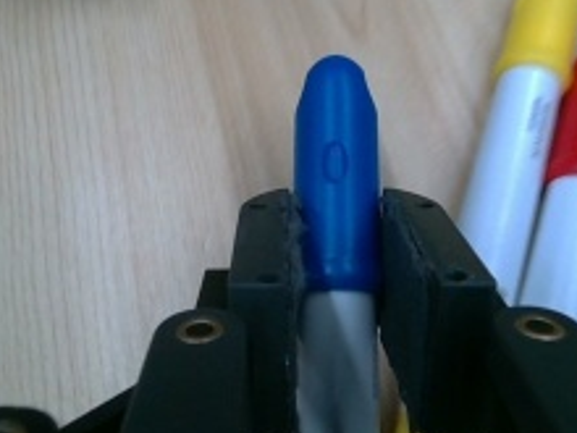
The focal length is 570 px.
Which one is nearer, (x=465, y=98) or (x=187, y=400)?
(x=187, y=400)

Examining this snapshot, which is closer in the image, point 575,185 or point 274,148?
point 575,185

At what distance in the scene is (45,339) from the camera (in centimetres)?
12.1

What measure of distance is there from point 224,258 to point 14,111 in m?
0.07

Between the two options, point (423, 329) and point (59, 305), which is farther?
point (59, 305)

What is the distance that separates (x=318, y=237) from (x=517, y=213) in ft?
0.16

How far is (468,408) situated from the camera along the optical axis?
0.243 ft

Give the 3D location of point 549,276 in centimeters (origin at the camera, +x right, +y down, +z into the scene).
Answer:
(5.1, 1.2, 11.2)

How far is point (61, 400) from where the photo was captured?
0.379ft

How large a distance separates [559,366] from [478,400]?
0.02 metres

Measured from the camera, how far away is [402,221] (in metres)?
0.09

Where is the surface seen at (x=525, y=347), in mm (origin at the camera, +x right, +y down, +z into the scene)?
(26, 15, 63)

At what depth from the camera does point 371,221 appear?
0.10 meters

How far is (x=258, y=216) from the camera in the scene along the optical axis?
9.1 centimetres

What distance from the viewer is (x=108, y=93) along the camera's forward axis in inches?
5.73

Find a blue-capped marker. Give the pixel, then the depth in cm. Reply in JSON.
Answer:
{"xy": [337, 190], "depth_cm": 9.7}

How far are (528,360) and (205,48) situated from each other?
4.65 inches

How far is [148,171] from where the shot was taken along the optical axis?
0.14 metres
